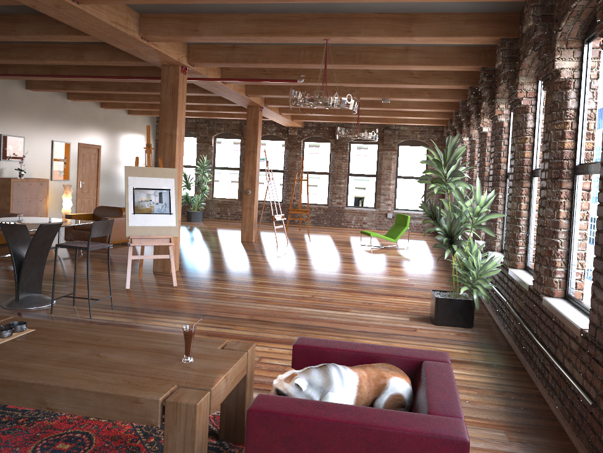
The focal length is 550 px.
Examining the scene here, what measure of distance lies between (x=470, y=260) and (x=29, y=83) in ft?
33.5

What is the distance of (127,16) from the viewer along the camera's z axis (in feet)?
20.3

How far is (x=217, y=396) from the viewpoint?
260 cm

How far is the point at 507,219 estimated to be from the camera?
6.00 meters

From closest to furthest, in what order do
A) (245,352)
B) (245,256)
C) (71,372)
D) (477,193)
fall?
(71,372)
(245,352)
(477,193)
(245,256)

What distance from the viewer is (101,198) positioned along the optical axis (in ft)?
49.2

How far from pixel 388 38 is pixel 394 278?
4.10m

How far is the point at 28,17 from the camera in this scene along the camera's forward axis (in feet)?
22.1

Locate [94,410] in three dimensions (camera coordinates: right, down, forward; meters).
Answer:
(-0.91, 0.80, 2.44)

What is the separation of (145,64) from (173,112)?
0.95 meters

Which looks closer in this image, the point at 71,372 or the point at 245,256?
the point at 71,372

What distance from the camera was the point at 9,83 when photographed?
1123cm

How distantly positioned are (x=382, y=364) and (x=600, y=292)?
136cm

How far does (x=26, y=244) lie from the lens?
6.06 m

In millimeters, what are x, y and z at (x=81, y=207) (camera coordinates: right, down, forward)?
(-5699, -490, 14154)

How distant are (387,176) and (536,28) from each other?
12.3 metres

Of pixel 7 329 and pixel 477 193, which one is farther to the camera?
pixel 477 193

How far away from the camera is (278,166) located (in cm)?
1739

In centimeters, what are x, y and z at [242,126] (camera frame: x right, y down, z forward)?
(-188, -318, 1730)

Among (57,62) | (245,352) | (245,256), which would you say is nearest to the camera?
(245,352)

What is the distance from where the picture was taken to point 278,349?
16.1 feet

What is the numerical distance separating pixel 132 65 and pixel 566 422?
7426 millimetres

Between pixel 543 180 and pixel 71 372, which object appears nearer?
pixel 71 372
